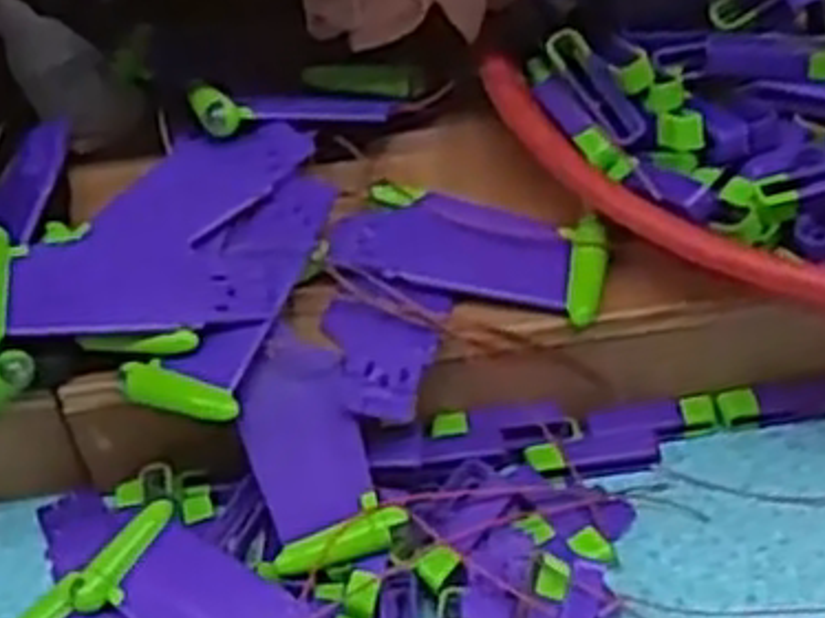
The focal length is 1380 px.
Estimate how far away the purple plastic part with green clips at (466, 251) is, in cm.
45.3
